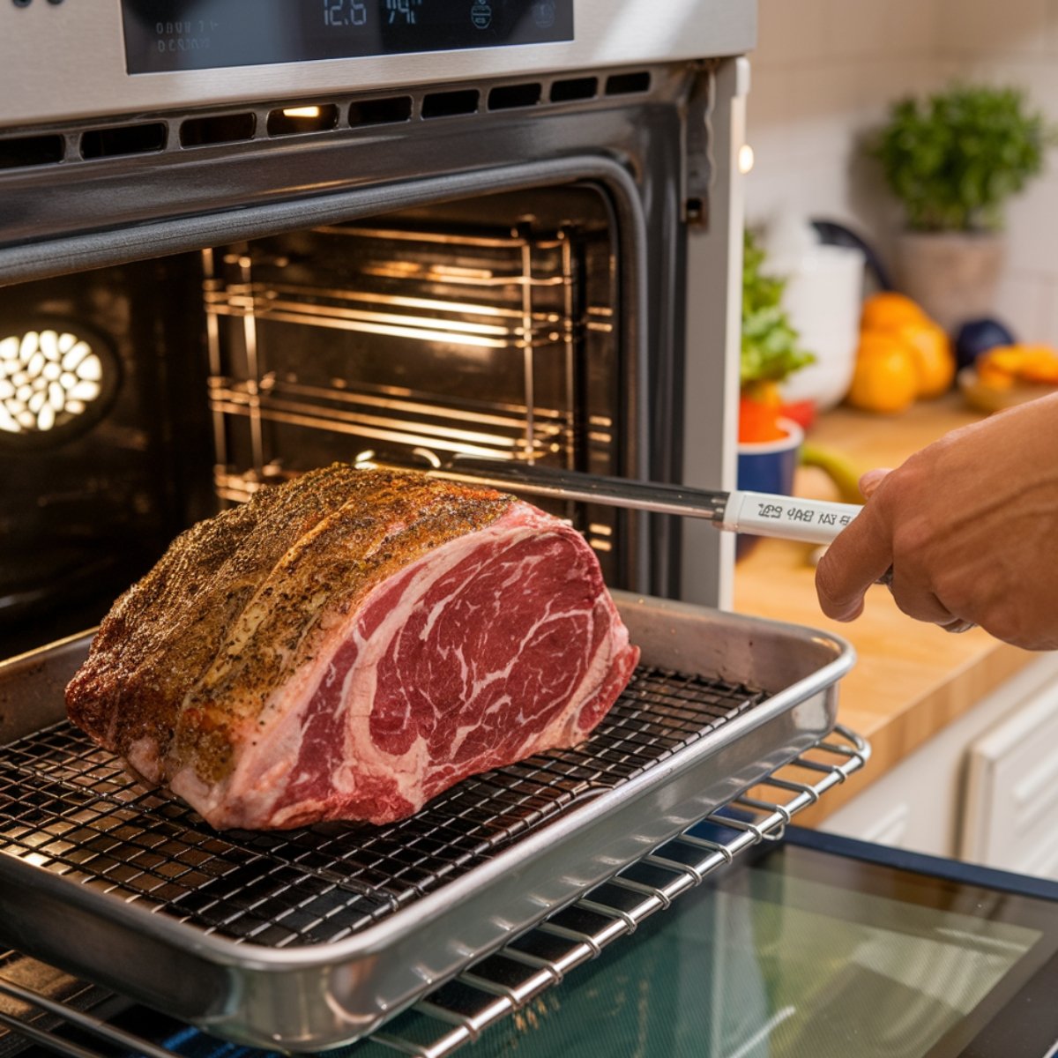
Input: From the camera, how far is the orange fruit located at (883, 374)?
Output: The orange fruit located at (883, 374) sits about 79.8 inches away.
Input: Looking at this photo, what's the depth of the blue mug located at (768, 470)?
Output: Depth: 65.5 inches.
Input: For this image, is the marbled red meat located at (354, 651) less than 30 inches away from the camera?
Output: No.
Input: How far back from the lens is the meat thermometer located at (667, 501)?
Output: I'd estimate 44.1 inches.
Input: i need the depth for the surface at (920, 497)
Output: Around 40.5 inches.
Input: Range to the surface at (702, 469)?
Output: Approximately 48.9 inches.
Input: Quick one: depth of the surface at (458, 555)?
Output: That's 42.9 inches.
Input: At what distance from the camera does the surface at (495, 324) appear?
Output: I'd say 49.5 inches.
